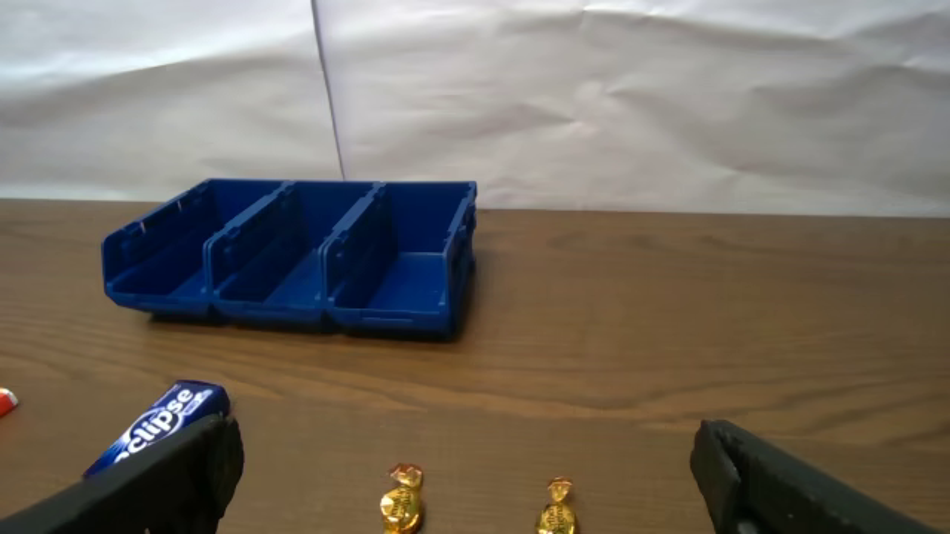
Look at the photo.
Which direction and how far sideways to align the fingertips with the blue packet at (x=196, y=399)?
18.2 cm to the left.

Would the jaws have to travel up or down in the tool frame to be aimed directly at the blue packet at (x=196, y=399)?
Down.

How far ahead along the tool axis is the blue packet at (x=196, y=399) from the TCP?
16.0 cm.

